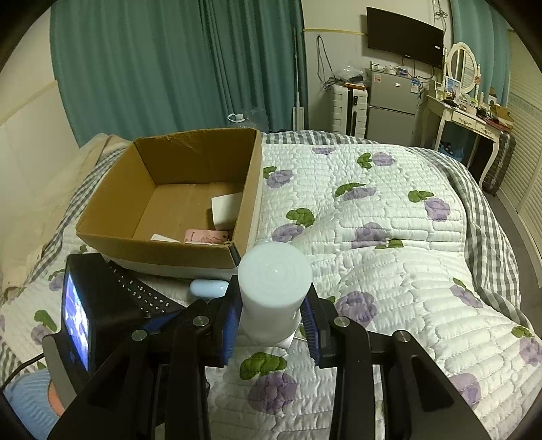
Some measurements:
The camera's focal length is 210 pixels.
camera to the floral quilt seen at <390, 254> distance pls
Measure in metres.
I'd say 0.198 m.
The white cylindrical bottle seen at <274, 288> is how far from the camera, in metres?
Close to 0.085 m.
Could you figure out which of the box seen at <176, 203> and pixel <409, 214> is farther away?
The box seen at <176, 203> is the more distant one.
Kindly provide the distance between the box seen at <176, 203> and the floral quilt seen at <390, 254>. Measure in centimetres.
~32.8 cm
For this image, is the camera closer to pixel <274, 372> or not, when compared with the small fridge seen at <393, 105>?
yes
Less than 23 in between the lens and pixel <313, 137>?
yes
